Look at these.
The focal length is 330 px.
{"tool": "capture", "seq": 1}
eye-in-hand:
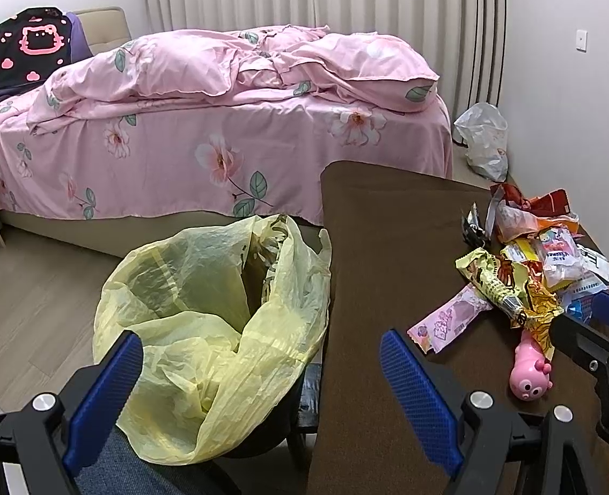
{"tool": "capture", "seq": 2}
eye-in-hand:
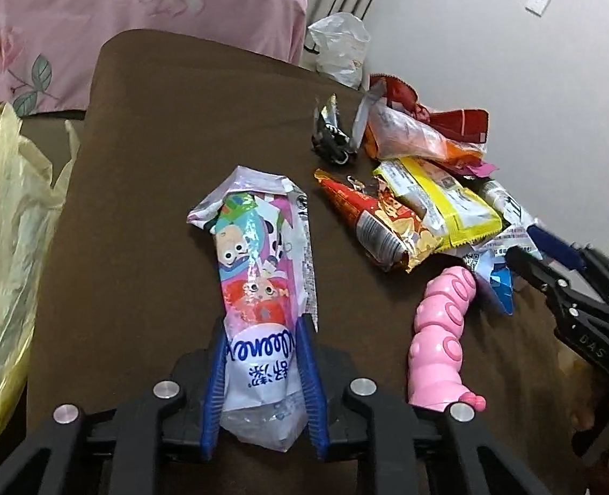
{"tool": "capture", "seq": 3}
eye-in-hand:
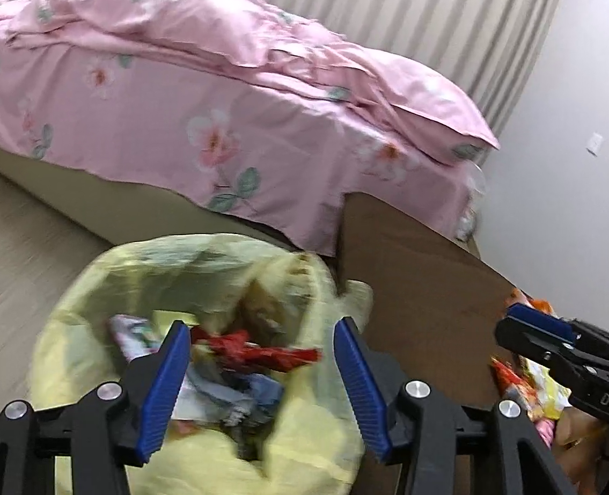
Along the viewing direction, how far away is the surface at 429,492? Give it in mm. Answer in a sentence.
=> The surface at 429,492 sits about 45 mm away.
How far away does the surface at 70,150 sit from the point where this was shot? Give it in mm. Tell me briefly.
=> About 631 mm from the camera.
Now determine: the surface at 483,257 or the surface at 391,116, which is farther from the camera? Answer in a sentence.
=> The more distant is the surface at 483,257.
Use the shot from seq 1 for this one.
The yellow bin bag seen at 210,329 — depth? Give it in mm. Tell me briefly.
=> Depth: 289 mm.
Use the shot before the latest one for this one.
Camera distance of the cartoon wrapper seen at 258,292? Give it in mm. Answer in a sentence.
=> The depth is 114 mm.
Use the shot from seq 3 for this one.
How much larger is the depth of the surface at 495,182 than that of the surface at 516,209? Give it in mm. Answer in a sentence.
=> The gap is 318 mm.
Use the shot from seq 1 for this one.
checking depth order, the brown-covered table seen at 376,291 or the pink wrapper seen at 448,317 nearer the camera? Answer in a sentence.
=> The pink wrapper is closer to the camera.
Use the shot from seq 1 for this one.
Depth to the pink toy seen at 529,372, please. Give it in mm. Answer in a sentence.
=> It's 203 mm away.
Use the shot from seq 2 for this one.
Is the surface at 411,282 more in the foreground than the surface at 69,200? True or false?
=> False
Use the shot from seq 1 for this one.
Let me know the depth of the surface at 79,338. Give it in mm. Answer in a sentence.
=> It's 797 mm away.
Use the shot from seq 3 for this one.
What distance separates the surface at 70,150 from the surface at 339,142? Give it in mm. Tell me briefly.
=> About 635 mm, straight-line.
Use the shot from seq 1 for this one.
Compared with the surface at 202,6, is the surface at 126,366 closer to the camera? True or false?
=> True
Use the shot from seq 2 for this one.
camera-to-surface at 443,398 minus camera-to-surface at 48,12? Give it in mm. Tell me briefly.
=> Just about -133 mm.
